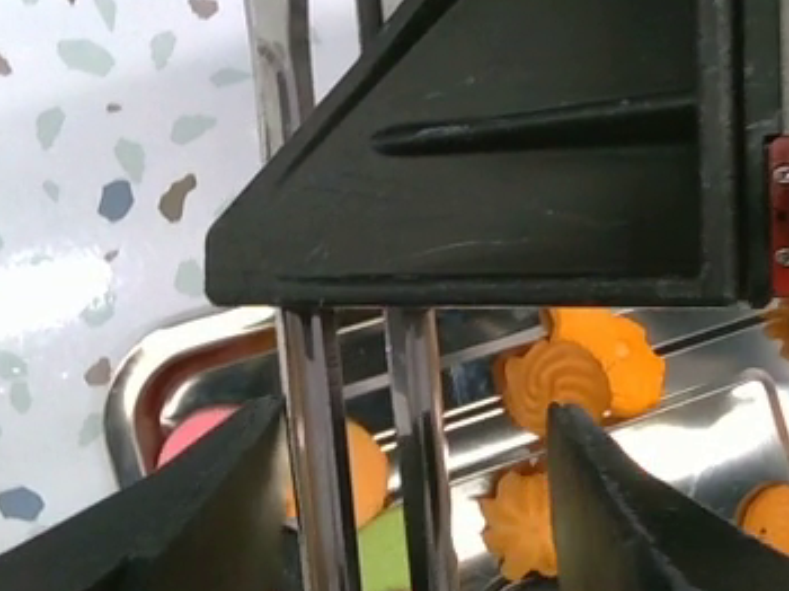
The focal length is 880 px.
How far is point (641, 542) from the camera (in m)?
0.087
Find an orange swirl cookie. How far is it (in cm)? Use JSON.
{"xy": [555, 371], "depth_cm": 33.2}
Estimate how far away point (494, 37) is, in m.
0.121
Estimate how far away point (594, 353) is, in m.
0.344
